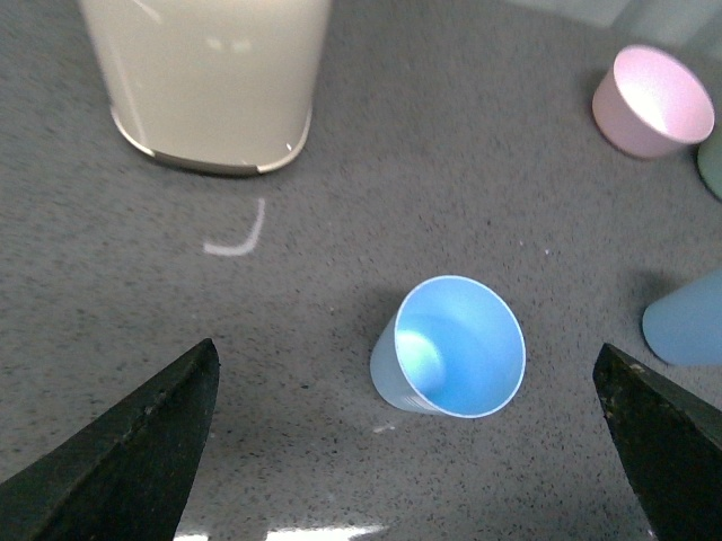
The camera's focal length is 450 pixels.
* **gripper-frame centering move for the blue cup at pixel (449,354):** right: 0.051 m, then down: 0.132 m
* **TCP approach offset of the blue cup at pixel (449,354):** 0.161 m
